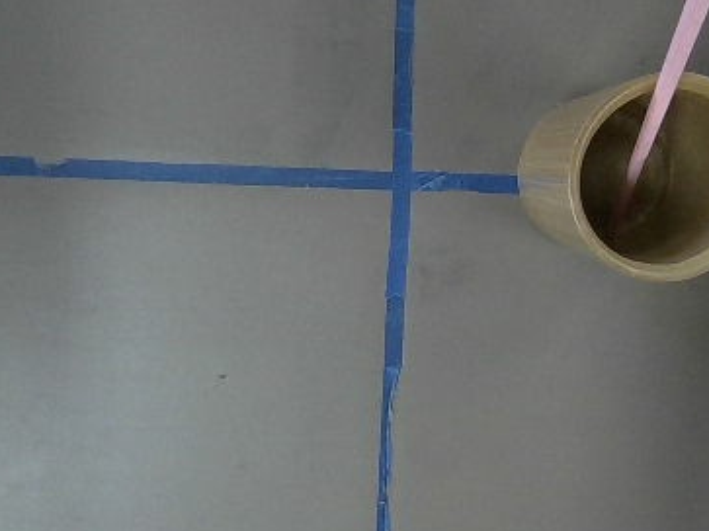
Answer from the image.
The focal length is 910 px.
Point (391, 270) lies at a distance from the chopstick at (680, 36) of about twenty-one centimetres.
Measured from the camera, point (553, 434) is fifty centimetres away.
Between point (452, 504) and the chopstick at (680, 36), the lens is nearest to the chopstick at (680, 36).
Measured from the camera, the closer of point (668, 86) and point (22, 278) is point (668, 86).
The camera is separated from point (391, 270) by forty-nine centimetres.
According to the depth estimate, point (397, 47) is forty-eight centimetres from the camera.
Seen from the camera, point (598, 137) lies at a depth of forty-seven centimetres.
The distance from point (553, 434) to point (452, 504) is seven centimetres.
